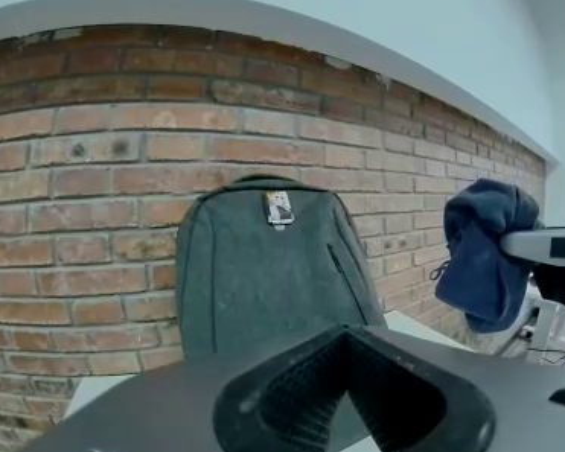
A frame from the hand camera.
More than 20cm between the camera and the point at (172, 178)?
yes
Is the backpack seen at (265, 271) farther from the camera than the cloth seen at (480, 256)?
yes
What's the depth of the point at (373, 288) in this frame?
About 33.9cm.
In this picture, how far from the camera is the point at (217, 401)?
Estimated at 6.0cm.
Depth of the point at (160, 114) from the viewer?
It's about 40.0cm away.
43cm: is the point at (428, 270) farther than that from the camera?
yes
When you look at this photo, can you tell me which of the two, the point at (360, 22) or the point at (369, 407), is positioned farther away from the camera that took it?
The point at (360, 22), by depth.
